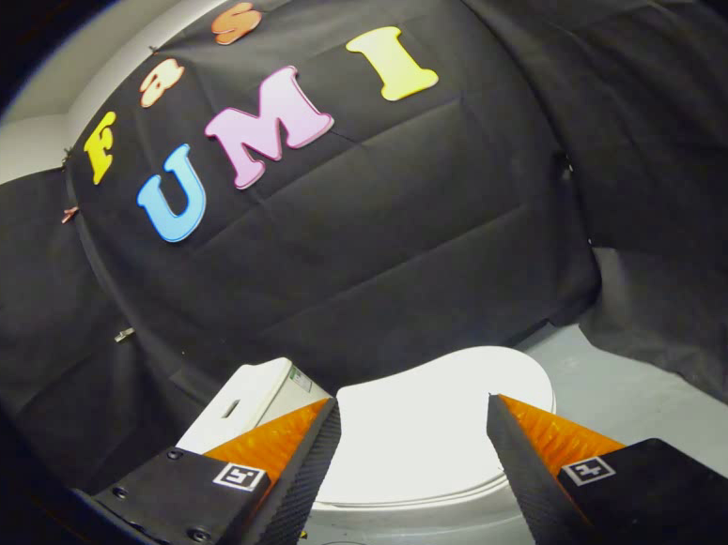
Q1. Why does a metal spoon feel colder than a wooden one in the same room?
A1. Metal conducts heat away from your hand faster than wood does.

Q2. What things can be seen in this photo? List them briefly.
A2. Colourful letters, black cloth, white rounded surface, white box-like object, gripper fingers

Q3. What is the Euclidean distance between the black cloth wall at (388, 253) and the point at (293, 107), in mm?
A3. 581 millimeters

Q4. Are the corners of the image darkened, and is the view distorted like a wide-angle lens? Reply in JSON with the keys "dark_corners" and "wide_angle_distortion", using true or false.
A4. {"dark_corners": true, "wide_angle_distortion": true}

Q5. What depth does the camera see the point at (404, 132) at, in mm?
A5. 749 millimeters

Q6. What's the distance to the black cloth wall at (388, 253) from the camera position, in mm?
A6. 858 millimeters

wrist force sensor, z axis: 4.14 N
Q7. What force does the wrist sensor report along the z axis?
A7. 4.14 N

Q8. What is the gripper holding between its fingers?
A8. Nothing

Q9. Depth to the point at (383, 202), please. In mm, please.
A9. 814 millimeters

